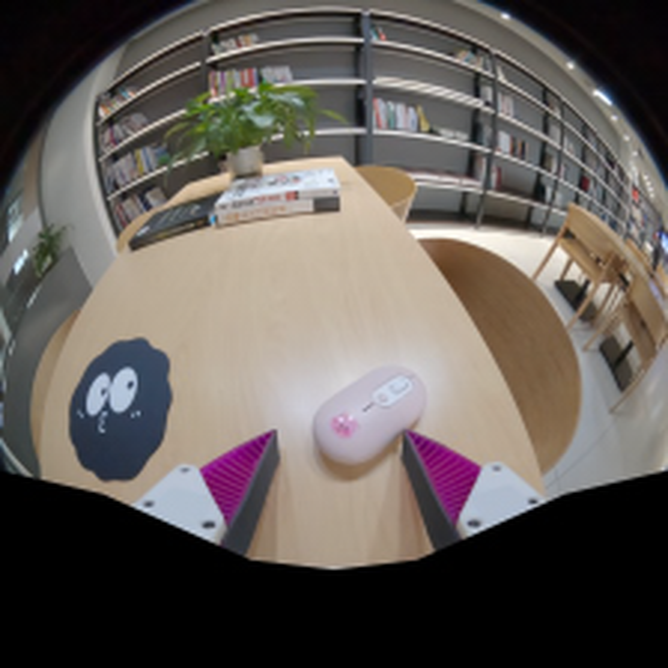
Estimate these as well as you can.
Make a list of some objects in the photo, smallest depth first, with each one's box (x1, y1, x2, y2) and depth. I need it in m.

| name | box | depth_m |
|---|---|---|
| pink computer mouse | [313, 367, 426, 465] | 0.187 |
| wooden chair | [420, 239, 582, 474] | 0.348 |
| book | [215, 197, 340, 227] | 0.485 |
| book | [128, 194, 221, 250] | 0.486 |
| book | [215, 167, 340, 215] | 0.500 |
| wooden chair | [355, 164, 418, 221] | 0.803 |

